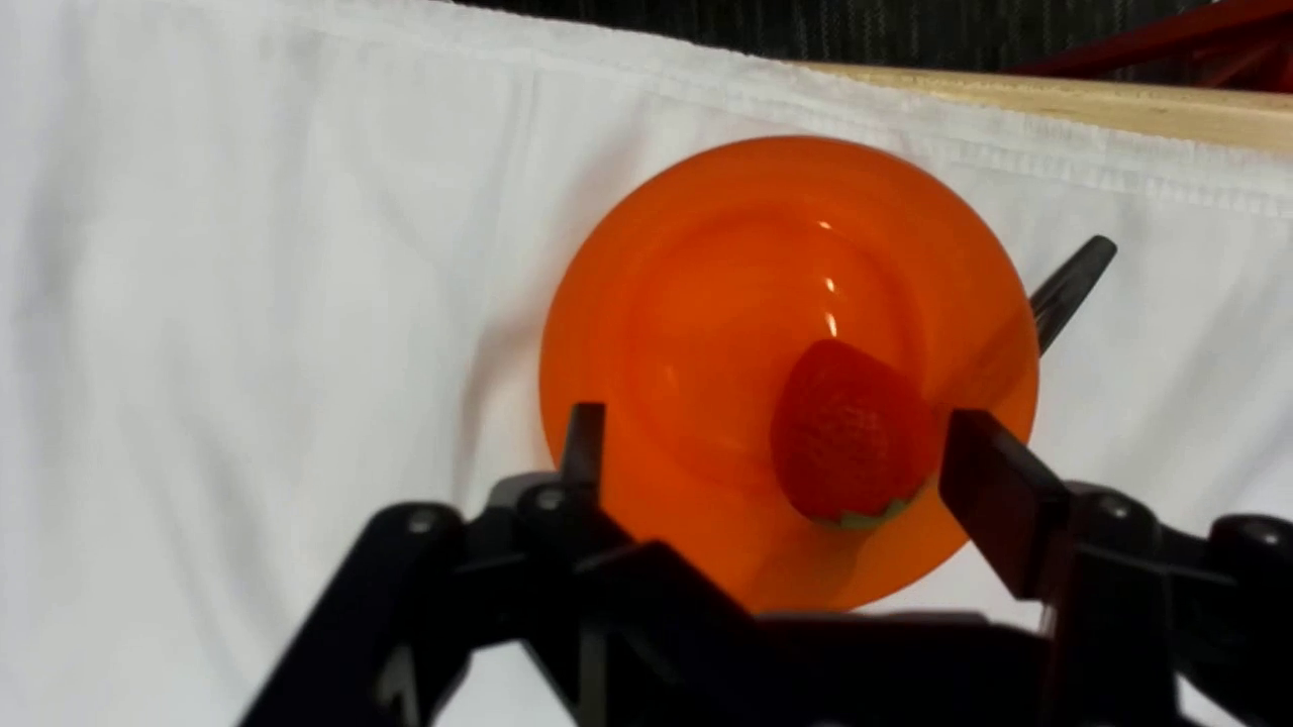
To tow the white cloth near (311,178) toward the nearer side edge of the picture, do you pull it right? no
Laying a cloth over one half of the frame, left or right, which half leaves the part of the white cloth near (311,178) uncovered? right
